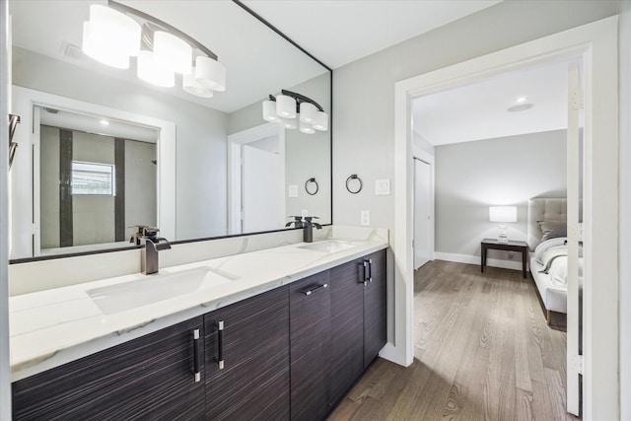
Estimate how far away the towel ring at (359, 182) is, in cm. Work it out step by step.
Endpoints: (354, 173), (354, 194)
Real size ≈ 17.2 cm
Apparent size = 194 - 173 = 21 px
Focal length ≈ 250 px
Depth = focal length · real size / apparent size = 250 · 17.2 / 21 = 204.8 cm
